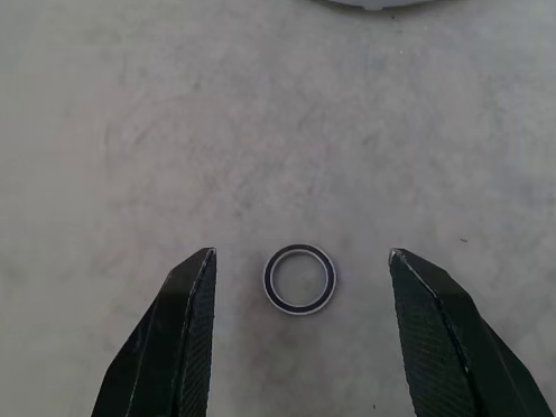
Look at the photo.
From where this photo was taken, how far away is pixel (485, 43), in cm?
14.2 cm
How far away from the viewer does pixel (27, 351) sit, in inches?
5.1 in
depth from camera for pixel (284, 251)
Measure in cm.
12.9 cm
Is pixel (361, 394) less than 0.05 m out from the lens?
No
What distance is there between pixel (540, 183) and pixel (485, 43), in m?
0.049 m
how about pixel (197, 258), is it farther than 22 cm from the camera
No
